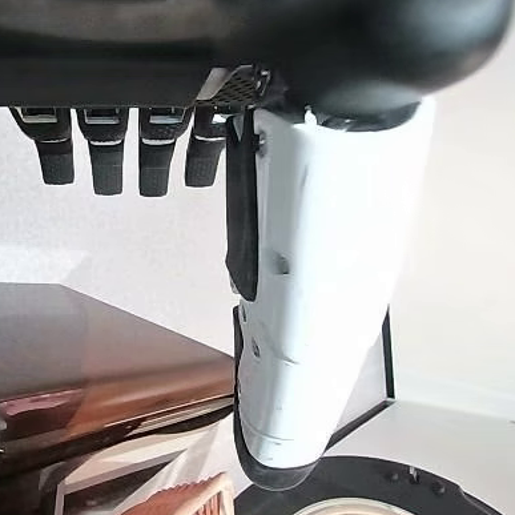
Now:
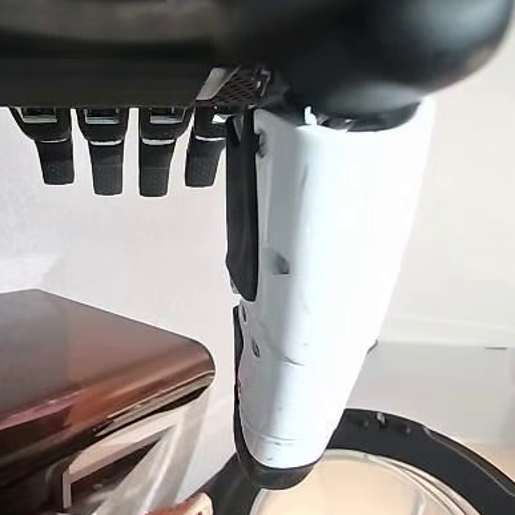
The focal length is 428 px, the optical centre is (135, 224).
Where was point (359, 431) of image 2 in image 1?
[388, 483]
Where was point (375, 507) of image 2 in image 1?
out of view
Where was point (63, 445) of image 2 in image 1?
[86, 438]
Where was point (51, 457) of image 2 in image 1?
[72, 449]
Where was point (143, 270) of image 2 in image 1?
[167, 283]
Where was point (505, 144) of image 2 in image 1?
out of view
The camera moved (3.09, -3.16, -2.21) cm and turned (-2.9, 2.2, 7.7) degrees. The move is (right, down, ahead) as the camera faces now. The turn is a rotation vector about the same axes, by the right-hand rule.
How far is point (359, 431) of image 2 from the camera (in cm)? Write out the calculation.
In image 1: (388, 483)
Lens distortion: small
Corrected for the turn = (388, 483) rotated by (2.9, -2.2, -7.7) degrees = (389, 416)
Disparity in x = 389 - 359 = 30 px
Pixels from centre = 389 - 135 = 254 px
Depth = (focal length * move right - pixels from centre * move ahead) / disparity = (428 * 3.09 - 254 * (-2.21)) / 30 = (1322.52 - (-561.34)) / 30 = 1883.86 / 30 = 62.8 cm
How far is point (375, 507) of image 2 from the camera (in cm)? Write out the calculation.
In image 1: out of view, so can't triangulate
Depth: about 59.2 cm
